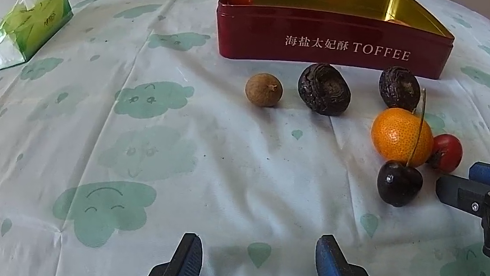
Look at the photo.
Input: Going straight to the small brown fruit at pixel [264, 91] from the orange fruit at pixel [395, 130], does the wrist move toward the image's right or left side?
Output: Left
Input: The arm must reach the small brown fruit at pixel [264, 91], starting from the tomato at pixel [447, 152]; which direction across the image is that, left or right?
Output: Left
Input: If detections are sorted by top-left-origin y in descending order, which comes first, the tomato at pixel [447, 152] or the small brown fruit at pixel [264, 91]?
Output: The tomato
